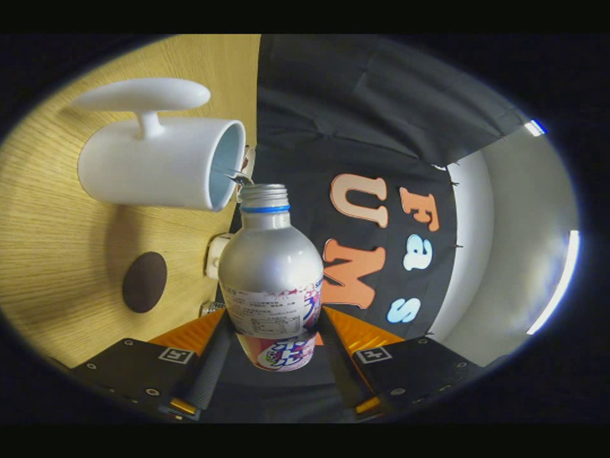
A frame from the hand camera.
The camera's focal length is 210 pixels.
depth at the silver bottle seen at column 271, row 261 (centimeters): 9.8
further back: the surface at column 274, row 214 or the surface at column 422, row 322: surface at column 422, row 322
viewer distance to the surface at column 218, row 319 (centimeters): 11.3
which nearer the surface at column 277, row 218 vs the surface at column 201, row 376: surface at column 201, row 376
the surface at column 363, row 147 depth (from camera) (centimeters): 89.3
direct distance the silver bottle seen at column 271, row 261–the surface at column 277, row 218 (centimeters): 2.6
